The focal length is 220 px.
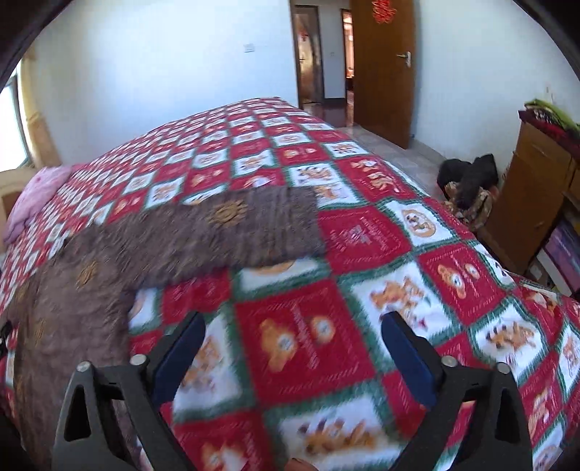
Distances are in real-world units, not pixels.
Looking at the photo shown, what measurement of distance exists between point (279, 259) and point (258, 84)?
2.16 meters

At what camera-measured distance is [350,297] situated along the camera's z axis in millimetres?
185

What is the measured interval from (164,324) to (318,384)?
15.3 cm

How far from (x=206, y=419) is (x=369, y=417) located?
120 mm

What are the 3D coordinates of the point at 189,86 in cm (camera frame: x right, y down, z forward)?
(-93.2, -148.2, 145.4)

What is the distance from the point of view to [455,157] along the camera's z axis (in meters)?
1.36

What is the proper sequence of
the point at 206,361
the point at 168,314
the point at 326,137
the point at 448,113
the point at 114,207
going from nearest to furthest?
the point at 206,361
the point at 168,314
the point at 114,207
the point at 326,137
the point at 448,113

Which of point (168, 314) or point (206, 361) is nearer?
point (206, 361)

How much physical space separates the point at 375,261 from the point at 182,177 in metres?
0.39

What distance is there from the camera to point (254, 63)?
1.50 meters

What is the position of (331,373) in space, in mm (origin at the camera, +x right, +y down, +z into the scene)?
(28, 91, 144)

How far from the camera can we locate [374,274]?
0.652 ft

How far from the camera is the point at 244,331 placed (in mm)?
173

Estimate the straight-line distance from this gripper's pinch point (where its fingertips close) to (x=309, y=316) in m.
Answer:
0.05

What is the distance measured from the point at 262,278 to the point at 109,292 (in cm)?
20.4

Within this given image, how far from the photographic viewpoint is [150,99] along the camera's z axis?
1373mm

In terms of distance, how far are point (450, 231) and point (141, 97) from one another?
2.35 m

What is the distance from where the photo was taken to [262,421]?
0.12 metres

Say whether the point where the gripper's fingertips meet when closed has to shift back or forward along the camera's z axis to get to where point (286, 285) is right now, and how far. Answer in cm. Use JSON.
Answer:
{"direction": "forward", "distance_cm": 7.1}

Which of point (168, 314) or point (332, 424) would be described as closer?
point (332, 424)

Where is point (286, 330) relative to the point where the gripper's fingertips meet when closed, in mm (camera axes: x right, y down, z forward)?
(-6, 29, 41)

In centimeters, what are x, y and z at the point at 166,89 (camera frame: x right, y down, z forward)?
(-114.0, -144.9, 138.0)

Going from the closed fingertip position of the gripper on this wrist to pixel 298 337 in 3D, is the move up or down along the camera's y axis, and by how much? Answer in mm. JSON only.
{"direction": "down", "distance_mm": 32}

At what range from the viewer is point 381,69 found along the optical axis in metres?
1.53

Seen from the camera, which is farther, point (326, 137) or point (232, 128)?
point (232, 128)

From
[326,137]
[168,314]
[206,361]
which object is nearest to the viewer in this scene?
[206,361]

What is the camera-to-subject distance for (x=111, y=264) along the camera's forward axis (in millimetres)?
236
